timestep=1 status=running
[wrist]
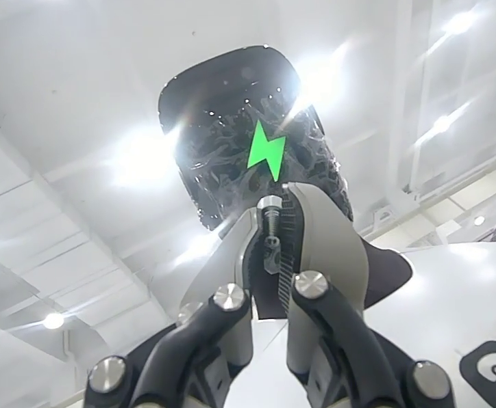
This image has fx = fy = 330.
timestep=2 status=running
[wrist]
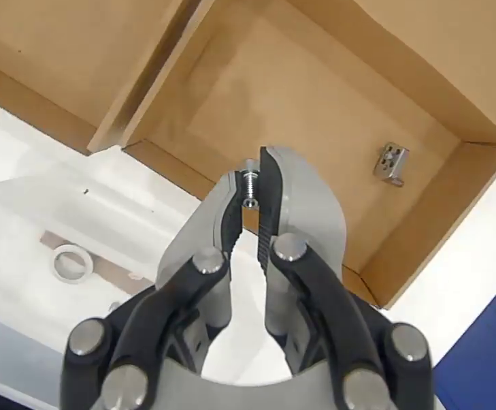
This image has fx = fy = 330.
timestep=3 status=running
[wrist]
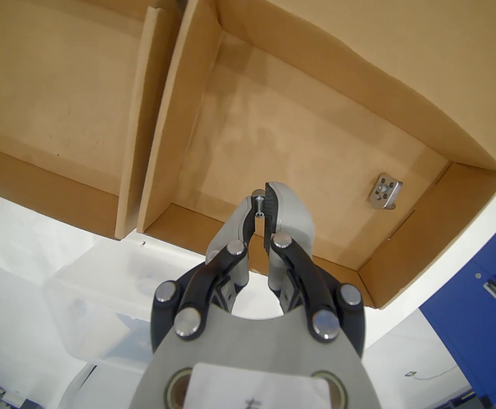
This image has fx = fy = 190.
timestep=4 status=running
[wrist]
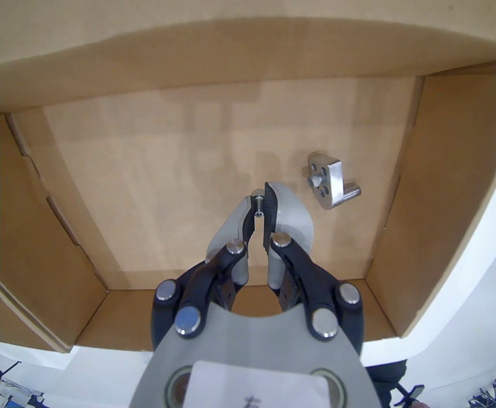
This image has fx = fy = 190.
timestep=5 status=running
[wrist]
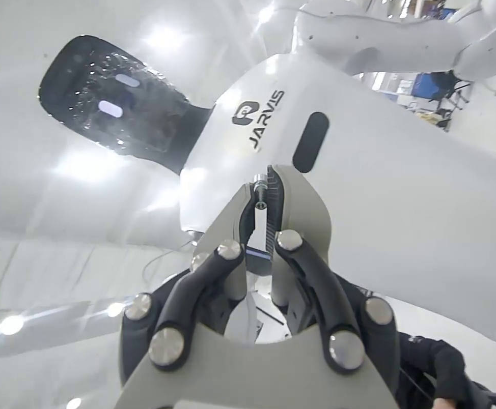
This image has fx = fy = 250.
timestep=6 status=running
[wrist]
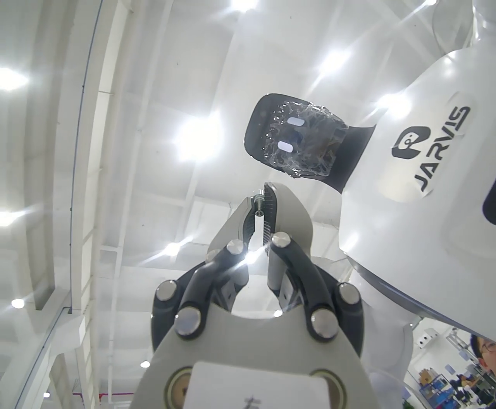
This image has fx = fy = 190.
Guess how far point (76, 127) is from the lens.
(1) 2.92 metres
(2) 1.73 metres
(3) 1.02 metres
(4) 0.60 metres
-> 1
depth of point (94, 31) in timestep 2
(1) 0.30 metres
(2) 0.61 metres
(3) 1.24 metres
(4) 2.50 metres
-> 1
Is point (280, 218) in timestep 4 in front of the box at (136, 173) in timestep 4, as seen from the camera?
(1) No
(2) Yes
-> 2
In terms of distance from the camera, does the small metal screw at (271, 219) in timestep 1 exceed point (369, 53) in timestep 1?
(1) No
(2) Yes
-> 1
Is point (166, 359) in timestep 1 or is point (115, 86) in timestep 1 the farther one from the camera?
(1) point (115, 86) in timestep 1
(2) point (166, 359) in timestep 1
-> 1
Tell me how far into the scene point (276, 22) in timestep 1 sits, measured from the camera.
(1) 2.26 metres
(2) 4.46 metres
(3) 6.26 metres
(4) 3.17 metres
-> 4
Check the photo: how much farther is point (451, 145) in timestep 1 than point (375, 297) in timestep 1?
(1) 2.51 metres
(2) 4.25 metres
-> 2
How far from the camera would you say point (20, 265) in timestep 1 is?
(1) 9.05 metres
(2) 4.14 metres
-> 2
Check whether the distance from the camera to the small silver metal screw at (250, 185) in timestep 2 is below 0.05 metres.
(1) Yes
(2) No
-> 2
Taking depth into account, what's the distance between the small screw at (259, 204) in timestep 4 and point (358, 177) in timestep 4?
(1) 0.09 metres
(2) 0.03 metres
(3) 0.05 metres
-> 1
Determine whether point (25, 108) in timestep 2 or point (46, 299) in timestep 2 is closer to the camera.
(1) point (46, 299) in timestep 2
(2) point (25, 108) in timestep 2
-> 2
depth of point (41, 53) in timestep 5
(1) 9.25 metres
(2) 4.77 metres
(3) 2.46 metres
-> 3
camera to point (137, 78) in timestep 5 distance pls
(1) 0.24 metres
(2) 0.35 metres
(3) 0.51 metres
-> 2
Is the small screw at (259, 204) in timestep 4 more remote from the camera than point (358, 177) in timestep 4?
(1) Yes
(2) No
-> 2
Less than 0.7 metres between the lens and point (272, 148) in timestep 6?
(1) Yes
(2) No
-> 1
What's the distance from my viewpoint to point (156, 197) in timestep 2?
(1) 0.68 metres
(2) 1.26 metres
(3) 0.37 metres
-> 3
